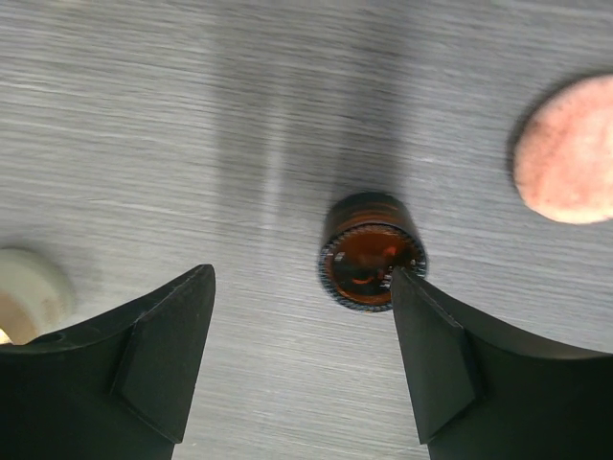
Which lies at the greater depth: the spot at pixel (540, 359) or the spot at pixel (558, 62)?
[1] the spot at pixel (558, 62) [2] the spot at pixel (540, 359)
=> 1
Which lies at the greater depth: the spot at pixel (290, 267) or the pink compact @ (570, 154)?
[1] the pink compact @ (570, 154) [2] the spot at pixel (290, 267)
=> 2
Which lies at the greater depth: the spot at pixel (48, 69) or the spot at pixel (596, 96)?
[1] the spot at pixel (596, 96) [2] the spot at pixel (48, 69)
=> 2
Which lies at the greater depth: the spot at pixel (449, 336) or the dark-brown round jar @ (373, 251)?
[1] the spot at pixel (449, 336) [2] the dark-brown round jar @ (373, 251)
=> 2
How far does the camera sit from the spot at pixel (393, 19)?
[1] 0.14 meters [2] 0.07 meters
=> 1
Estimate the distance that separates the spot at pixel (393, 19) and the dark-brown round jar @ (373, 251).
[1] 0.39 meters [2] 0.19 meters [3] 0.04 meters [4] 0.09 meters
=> 4
